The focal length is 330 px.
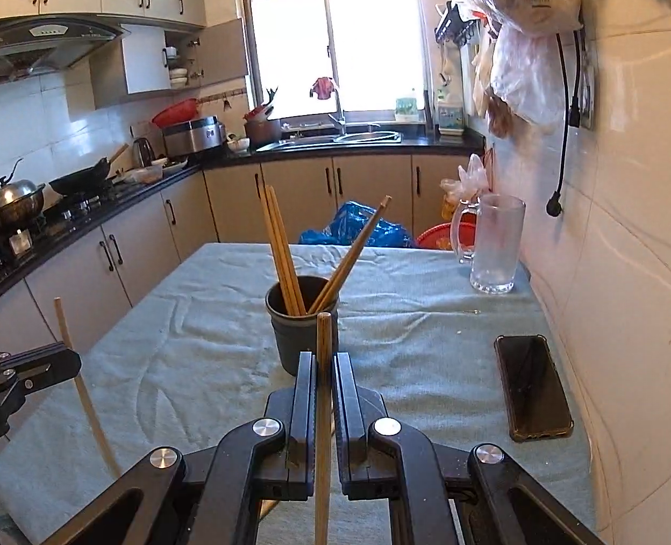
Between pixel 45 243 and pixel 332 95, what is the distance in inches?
62.80

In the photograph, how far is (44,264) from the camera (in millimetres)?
762

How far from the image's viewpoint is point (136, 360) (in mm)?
418

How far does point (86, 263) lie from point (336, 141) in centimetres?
131.1

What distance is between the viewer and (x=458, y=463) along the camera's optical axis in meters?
0.068

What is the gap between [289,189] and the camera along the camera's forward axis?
1.603 m

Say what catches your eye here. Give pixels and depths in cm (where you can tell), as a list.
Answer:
- black phone (532,386): 32.5 cm
- glass mug (494,243)

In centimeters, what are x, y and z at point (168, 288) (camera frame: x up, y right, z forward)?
(-3.1, -32.9, 59.4)

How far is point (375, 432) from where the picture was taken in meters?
0.076

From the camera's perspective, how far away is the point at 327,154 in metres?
1.480

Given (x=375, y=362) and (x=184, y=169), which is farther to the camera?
(x=184, y=169)

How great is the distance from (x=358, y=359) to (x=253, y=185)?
55.64 inches

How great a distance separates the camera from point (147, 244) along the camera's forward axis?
4.175ft

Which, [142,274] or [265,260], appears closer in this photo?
[265,260]

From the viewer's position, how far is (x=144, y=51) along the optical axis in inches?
50.42

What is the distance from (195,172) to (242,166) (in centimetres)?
26.2

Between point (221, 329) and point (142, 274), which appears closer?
point (221, 329)

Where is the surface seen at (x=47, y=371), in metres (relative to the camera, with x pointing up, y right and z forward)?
(-0.055, -0.160, 0.125)
